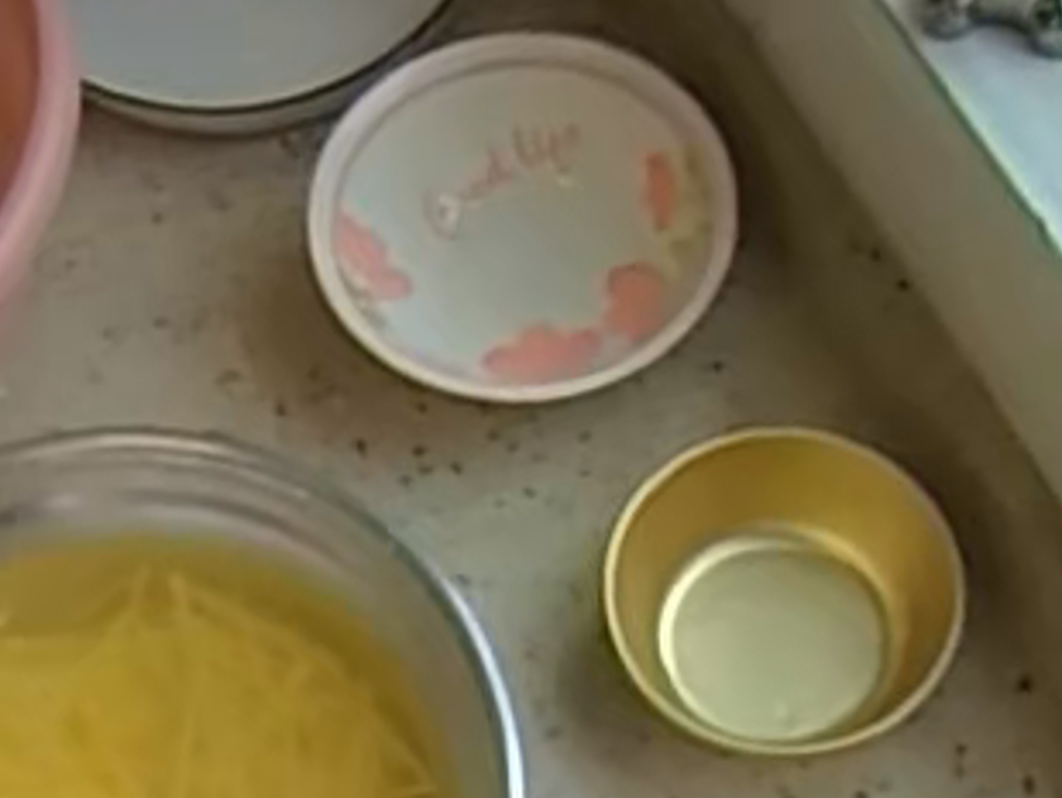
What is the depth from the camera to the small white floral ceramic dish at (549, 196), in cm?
71.4
